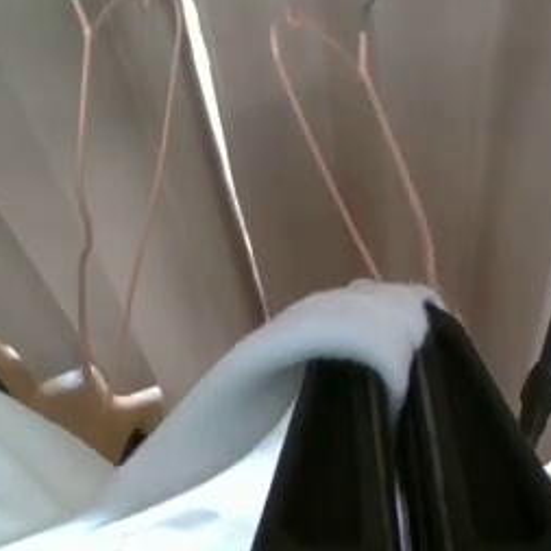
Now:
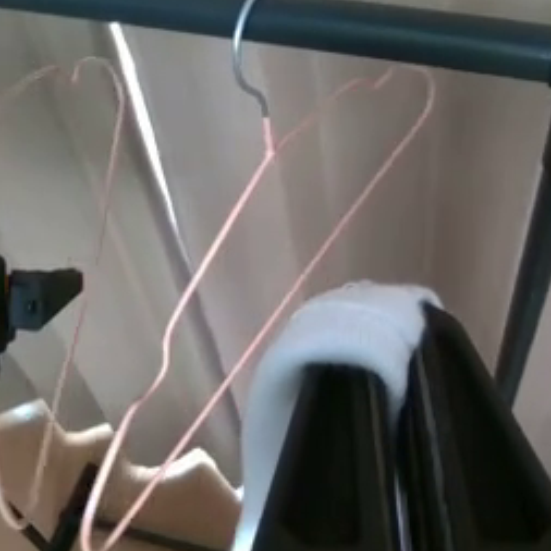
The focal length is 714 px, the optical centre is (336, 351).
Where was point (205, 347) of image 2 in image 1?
[252, 311]
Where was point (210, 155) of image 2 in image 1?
[267, 109]
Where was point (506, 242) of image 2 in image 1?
out of view
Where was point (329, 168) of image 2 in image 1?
[385, 118]
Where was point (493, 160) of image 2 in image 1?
[545, 106]
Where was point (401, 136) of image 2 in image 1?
[455, 84]
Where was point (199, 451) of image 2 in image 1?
hidden
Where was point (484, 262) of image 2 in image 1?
[533, 212]
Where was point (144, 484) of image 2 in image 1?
hidden
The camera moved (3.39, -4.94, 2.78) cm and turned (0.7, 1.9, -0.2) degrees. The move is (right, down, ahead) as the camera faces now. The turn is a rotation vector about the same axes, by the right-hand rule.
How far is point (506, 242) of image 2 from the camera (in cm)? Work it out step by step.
Same point in image 1: out of view, so can't triangulate
Depth by eye ≈ 74.7 cm
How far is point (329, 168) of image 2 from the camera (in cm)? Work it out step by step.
Same point in image 1: (385, 118)
Lens distortion: small
Corrected for the turn = (385, 118) rotated by (-0.7, -1.9, 0.2) degrees = (362, 128)
Shift in y = 128 - 168 = -40 px
Pixels from centre = 128 - 351 = -223 px
Depth = (focal length * move down - pixels from centre * move ahead) / shift = (714 * (-4.94) - (-223) * 2.78) / (-40) = (-3527.16 - (-619.94)) / (-40) = -2907.22 / (-40) = 72.7 cm
